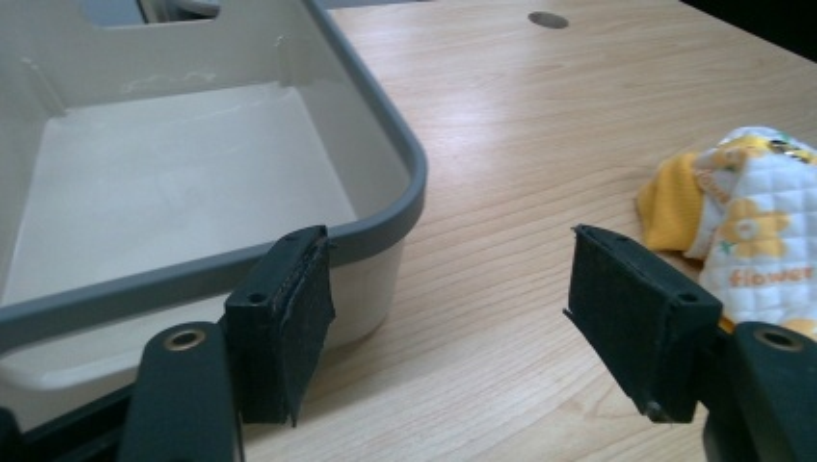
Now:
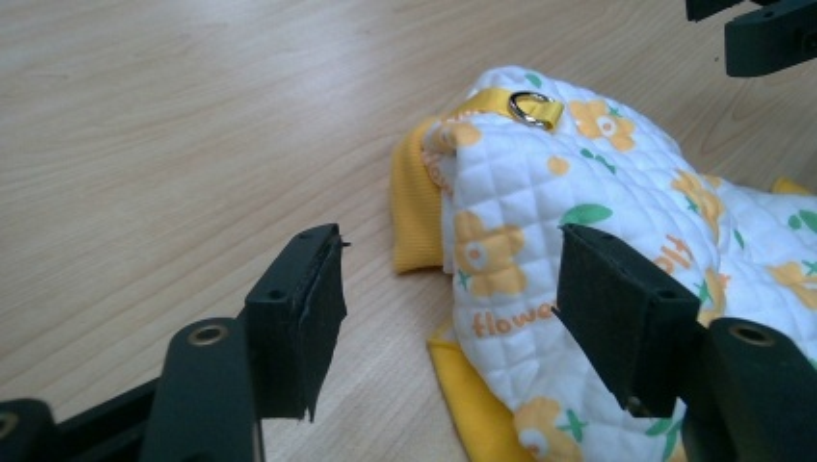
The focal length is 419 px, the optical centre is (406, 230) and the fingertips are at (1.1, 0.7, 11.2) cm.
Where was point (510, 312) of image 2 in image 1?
[767, 270]
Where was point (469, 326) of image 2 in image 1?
[725, 278]
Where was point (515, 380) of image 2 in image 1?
[761, 319]
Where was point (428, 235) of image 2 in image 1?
[683, 225]
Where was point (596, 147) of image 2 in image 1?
out of view
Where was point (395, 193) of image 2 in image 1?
[659, 194]
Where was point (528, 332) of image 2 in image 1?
[776, 288]
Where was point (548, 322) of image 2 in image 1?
[797, 283]
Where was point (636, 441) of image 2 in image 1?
out of view
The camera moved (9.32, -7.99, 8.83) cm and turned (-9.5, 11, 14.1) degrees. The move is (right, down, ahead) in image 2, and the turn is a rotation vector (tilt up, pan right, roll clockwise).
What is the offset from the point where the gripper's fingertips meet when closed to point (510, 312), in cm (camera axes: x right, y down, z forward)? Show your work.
Same point in image 1: (767, 270)
Lens distortion: small
With the camera's turn undone = (767, 270) rotated by (9.5, -11, -14.1) degrees = (641, 130)
Parallax in y = 130 − 312 = -182 px
Pixels from centre = 130 − 230 = -100 px
Depth = (focal length × move down − pixels from centre × move ahead) / parallax = (419 × (-7.99) − (-100) × 8.83) / (-182) = (-3347.81 − (-883)) / (-182) = -2464.81 / (-182) = 13.5 cm
Right of the camera = (x − centre x) × depth / focal length = (510 − 406) × 13.5 / 419 = 3.4 cm
Down from the camera = (y − centre y) × depth / focal length = (312 − 230) × 13.5 / 419 = 2.6 cm
Offset = (right, down, depth) − fingertips = (3.4, 2.6, 13.5) − (1.1, 0.7, 11.2) = (2.3, 1.9, 2.3) cm
If I closed now, would that point be between the fingertips? no
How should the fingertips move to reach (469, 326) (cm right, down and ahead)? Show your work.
Same point in image 1: (725, 278)
Lens distortion: small
With the camera's turn undone = (725, 278) rotated by (9.5, -11, -14.1) degrees = (609, 146)
Parallax in y = 146 − 326 = -180 px
Pixels from centre = 146 − 230 = -84 px
Depth = (focal length × move down − pixels from centre × move ahead) / parallax = (419 × (-7.99) − (-84) × 8.83) / (-180) = (-3347.81 − (-741.72)) / (-180) = -2606.09 / (-180) = 14.5 cm
Right of the camera = (x − centre x) × depth / focal length = (469 − 406) × 14.5 / 419 = 2.2 cm
Down from the camera = (y − centre y) × depth / focal length = (326 − 230) × 14.5 / 419 = 3.3 cm
Offset = (right, down, depth) − fingertips = (2.2, 3.3, 14.5) − (1.1, 0.7, 11.2) = (1.1, 2.6, 3.3) cm
If I closed now, would that point be between the fingertips? no
